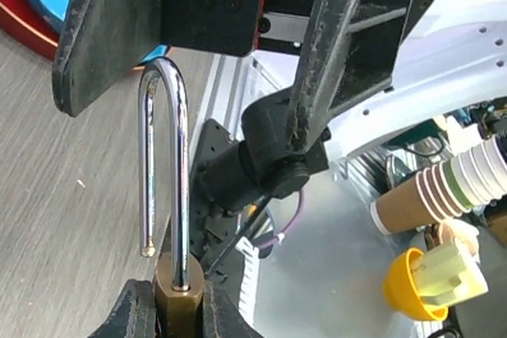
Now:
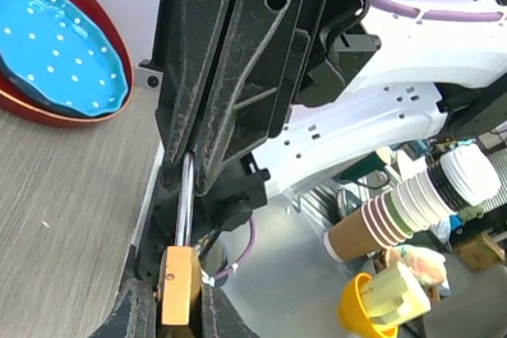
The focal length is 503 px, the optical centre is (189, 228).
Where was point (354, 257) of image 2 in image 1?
[402, 229]
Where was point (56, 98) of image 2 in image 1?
hidden
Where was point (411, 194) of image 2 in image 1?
[475, 164]
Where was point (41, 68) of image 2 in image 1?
hidden
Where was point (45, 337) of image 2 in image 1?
[79, 310]
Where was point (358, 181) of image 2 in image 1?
[407, 148]
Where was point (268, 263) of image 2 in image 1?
[314, 233]
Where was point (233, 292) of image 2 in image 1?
[277, 265]
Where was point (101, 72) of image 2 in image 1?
hidden
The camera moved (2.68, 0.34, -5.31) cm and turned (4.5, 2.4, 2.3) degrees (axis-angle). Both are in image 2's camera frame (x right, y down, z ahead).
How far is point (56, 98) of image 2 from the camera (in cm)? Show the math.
In image 1: hidden, so can't triangulate
Depth ~ 55.3 cm
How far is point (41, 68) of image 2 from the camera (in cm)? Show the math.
In image 1: hidden, so can't triangulate
Depth ~ 57.2 cm
